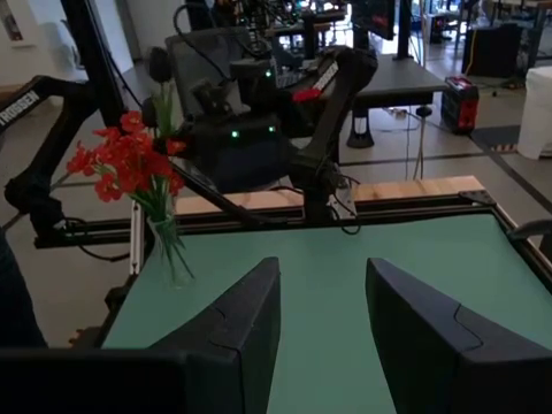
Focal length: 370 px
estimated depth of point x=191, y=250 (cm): 77.5
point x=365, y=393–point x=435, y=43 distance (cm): 608.0
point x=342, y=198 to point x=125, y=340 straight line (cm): 52.5
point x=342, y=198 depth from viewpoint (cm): 86.0
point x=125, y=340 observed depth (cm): 59.8
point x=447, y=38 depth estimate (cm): 523.1
